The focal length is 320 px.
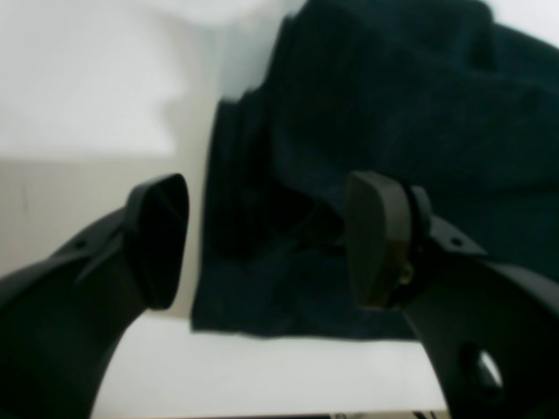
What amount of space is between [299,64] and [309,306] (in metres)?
0.125

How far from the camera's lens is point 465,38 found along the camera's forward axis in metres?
0.181

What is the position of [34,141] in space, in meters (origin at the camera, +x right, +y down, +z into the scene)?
(-0.108, -0.030, 0.137)

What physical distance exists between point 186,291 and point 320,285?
2.76 inches

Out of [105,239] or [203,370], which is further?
[203,370]

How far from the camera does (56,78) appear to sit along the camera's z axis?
0.451 ft

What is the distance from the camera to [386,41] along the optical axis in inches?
6.65

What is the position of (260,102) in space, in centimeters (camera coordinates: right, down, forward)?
(-0.9, -5.2, 15.4)

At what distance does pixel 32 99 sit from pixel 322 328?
0.178 m

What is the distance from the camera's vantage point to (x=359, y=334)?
0.587 ft

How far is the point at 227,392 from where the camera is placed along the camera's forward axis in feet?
0.551

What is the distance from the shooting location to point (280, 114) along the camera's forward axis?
15.6 cm

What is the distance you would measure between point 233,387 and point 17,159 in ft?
0.497

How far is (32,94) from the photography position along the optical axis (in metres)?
0.136

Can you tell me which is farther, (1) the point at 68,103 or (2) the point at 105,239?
(1) the point at 68,103

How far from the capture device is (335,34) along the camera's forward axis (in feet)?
0.528

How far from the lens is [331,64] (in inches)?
6.40

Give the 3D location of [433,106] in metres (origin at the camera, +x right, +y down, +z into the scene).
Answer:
(0.081, -0.054, 0.168)

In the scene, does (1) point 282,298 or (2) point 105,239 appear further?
(1) point 282,298

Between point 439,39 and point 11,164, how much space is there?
0.737 ft

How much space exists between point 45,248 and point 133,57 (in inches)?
3.77
